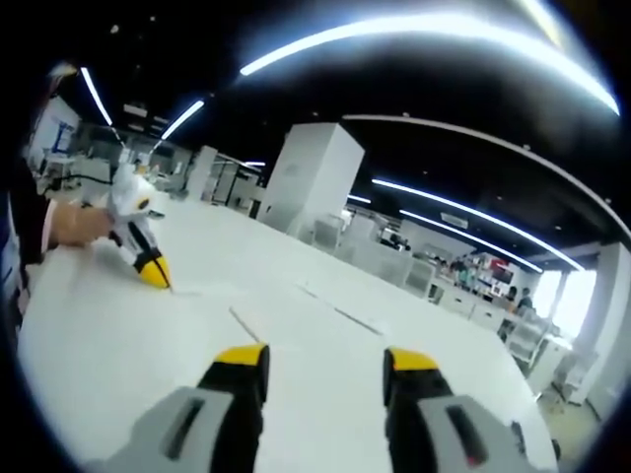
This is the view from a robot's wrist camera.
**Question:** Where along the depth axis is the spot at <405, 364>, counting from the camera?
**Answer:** 0.081 m

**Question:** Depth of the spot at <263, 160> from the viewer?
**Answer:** 4.446 m

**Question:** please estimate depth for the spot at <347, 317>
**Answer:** 0.428 m

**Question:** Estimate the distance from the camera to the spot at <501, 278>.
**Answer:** 3.510 m

